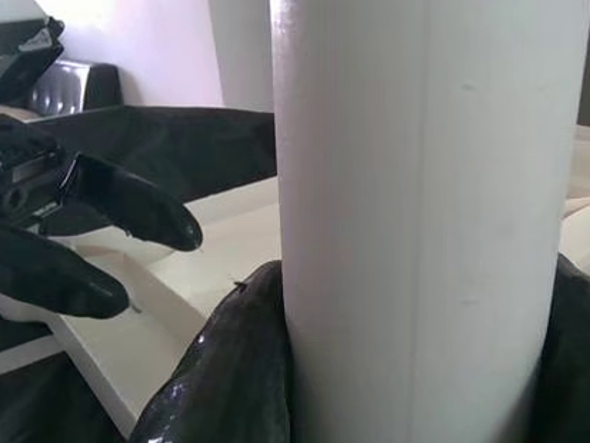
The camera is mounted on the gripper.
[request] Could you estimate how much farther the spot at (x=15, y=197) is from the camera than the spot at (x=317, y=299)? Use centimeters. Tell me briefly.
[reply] Around 19.7 cm deeper.
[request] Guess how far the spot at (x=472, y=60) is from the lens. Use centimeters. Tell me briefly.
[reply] Around 5.6 cm.
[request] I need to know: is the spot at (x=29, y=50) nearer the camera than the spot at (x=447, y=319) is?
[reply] no
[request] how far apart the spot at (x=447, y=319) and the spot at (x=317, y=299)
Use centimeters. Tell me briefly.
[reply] Roughly 1.5 cm.
